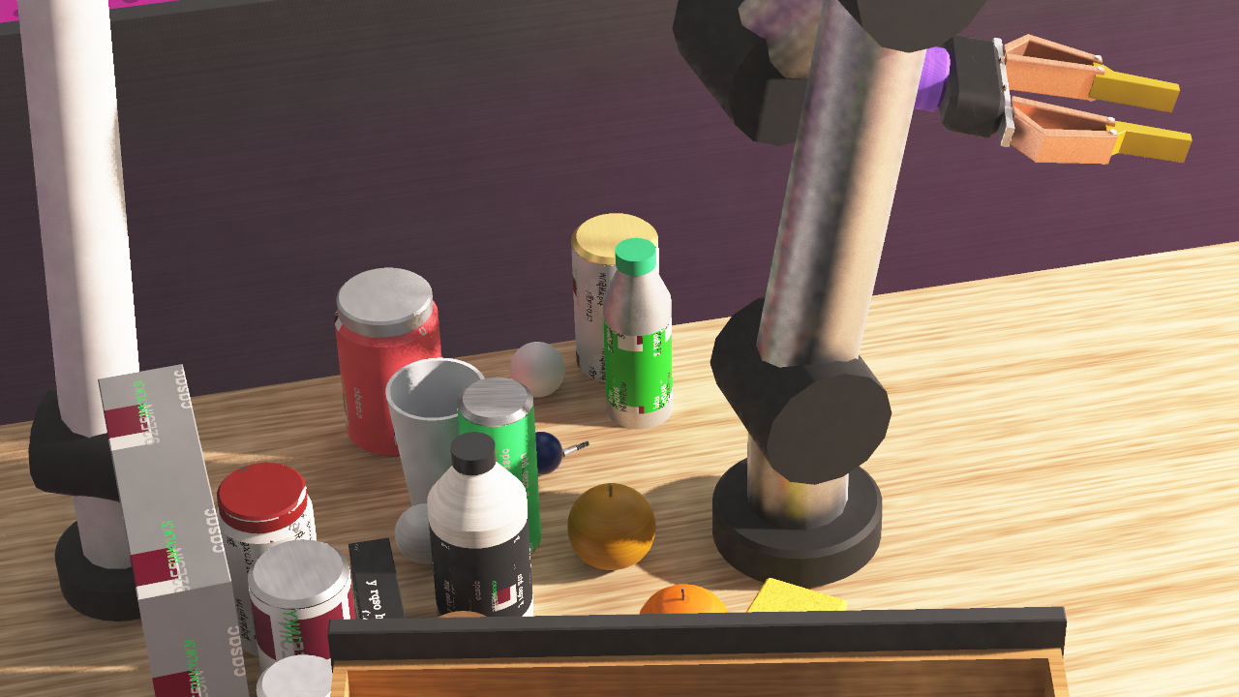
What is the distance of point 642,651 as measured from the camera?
150.7 cm

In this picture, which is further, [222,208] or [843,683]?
[222,208]

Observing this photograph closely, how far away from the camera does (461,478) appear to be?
1780 millimetres

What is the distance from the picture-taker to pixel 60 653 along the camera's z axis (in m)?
1.85

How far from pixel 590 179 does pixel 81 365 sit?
0.66 m

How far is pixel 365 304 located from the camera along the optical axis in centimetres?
194.7

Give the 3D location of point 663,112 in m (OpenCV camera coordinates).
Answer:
(0.038, -0.203, 2.293)

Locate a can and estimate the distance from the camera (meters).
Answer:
(298, 598), 1.707 meters

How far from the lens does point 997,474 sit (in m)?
1.97

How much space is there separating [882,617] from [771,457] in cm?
31.8

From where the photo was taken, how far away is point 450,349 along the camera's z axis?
2398 mm

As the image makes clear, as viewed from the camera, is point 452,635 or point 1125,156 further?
point 1125,156

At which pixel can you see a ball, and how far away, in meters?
[538, 368], 2.032 meters

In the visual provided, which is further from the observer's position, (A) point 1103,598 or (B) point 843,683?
(A) point 1103,598

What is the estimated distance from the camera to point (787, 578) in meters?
1.87

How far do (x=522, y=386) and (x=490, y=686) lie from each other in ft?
1.25

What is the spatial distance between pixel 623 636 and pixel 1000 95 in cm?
50.4

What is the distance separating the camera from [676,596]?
179.0 cm

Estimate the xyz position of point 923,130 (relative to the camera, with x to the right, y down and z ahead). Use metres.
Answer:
(0.270, -0.193, 2.362)
